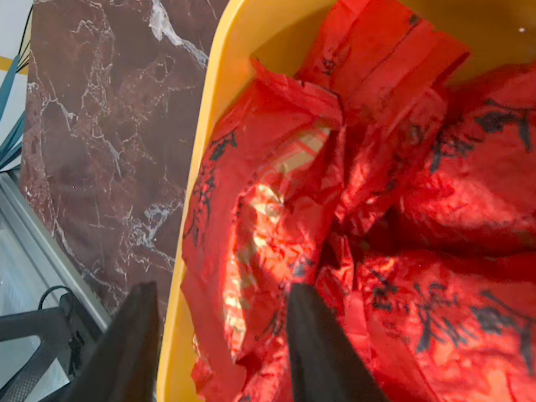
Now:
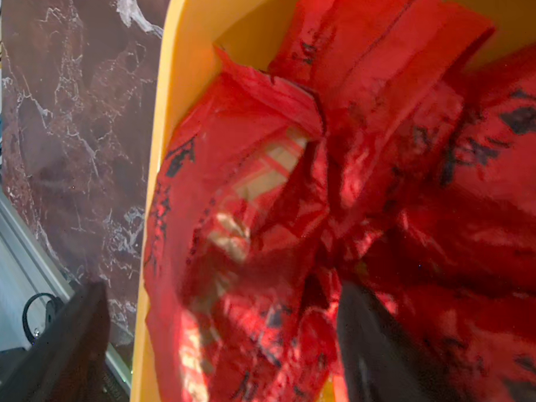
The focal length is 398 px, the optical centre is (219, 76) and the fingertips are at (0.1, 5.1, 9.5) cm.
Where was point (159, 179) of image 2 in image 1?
[203, 163]
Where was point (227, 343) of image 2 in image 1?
[261, 288]
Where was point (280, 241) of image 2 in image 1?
[306, 208]
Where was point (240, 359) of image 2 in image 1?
[271, 302]
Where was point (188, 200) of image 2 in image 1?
[232, 176]
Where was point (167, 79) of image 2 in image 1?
[213, 83]
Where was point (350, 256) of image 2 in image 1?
[356, 229]
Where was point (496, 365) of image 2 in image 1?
[467, 298]
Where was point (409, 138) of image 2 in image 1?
[406, 132]
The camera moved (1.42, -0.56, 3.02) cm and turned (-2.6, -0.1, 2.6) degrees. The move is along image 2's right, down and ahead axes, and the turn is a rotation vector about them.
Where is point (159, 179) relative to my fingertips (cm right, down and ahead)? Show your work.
Same point in image 1: (203, 163)
Lens distortion: small
Corrected for the turn = (203, 163) rotated by (2.6, 0.1, -2.6) degrees = (207, 145)
Parallax in x = 207 - 159 = 48 px
Pixels from centre = 207 - 219 = -12 px
Depth = (focal length * move right - pixels from centre * move ahead) / parallax = (398 * 1.42 - (-12) * 3.02) / 48 = (565.16 - (-36.24)) / 48 = 601.4 / 48 = 12.5 cm
Right of the camera ~ -1.9 cm
Down from the camera ~ 3.0 cm
Offset = (right, down, depth) - fingertips = (-1.9, 3.0, 12.5) - (0.1, 5.1, 9.5) = (-2.0, -2.1, 3.0) cm
Between the fingers? no
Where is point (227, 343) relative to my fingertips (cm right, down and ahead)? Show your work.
Same point in image 1: (261, 288)
Lens distortion: small
Corrected for the turn = (261, 288) rotated by (2.6, 0.1, -2.6) degrees = (270, 263)
Parallax in y = 263 - 343 = -80 px
Pixels from centre = 263 - 76 = 187 px
Depth = (focal length * move down - pixels from centre * move ahead) / parallax = (398 * (-0.56) - 187 * 3.02) / (-80) = (-222.88 - 564.74) / (-80) = -787.62 / (-80) = 9.8 cm
Right of the camera ~ 0.2 cm
Down from the camera ~ 6.2 cm
Offset = (right, down, depth) - fingertips = (0.2, 6.2, 9.8) - (0.1, 5.1, 9.5) = (0.1, 1.1, 0.3) cm
Between the fingers? maybe
